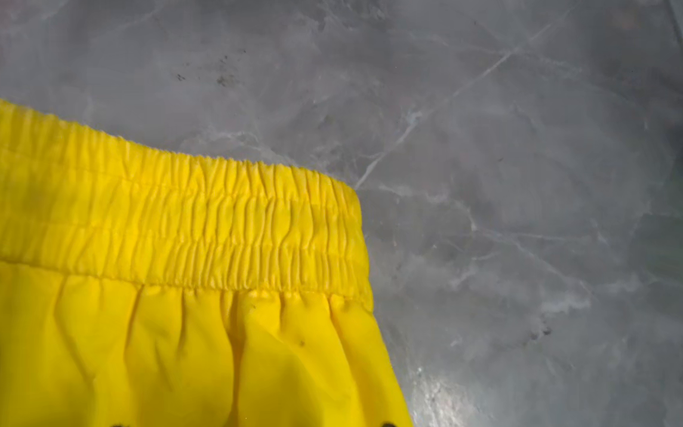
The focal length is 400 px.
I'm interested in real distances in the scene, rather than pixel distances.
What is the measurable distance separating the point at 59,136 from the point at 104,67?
7.2 centimetres

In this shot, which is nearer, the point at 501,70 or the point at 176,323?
the point at 176,323

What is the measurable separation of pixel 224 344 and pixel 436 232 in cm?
11.4

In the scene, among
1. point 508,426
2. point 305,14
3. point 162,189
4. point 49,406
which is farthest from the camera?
point 305,14

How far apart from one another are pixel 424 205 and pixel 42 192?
0.170m

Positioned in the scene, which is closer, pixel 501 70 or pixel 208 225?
pixel 208 225

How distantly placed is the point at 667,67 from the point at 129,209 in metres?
0.305

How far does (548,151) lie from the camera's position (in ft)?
0.777

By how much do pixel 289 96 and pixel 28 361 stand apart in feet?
0.534

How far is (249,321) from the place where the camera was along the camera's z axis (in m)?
0.141

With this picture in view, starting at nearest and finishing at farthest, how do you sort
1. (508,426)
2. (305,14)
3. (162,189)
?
(162,189) → (508,426) → (305,14)

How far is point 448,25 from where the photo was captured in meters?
0.256

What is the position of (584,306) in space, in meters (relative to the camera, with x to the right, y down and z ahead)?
(0.105, 0.040, 0.208)

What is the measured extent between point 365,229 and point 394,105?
0.232 feet

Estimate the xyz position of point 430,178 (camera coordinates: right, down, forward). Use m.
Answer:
(0.041, -0.016, 0.215)

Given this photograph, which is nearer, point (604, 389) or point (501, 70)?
point (604, 389)

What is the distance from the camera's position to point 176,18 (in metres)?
0.216

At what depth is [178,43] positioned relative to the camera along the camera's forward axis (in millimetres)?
211

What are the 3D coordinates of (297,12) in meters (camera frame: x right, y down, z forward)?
(-0.028, -0.110, 0.236)

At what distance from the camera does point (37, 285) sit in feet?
0.410

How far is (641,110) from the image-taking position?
260 millimetres

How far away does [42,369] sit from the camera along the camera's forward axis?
0.115 metres

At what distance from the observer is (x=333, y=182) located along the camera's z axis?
0.179m
